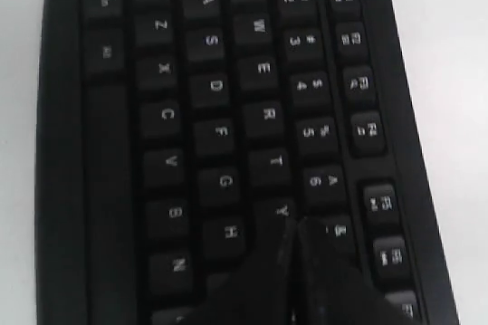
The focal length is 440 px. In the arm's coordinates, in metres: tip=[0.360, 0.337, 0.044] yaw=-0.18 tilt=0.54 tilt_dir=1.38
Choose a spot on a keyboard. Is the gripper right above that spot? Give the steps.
Keyboard: pixel (209, 86)
Spot straight below the gripper: (290, 265)
Error right in the picture ≈ -0.031 m
Error up in the picture ≈ 0.066 m
Picture right, in the arm's axes = (cos(yaw), sin(yaw)) = (cos(-0.18), sin(-0.18)) = (0.984, -0.179)
Picture up, in the arm's axes = (-sin(yaw), cos(yaw)) = (0.179, 0.984)
Move = error right * picture right + error up * picture up = -0.031 * (0.984, -0.179) + 0.066 * (0.179, 0.984) = (-0.019, 0.070) m
Target = tip + move = (0.360, 0.337) + (-0.019, 0.070) = (0.341, 0.407) m
Distance to move = sqrt((-0.019)^2 + 0.070^2) = 0.073 m
Lined up (within 0.02 m)? 0.073 >= 0.02, so no
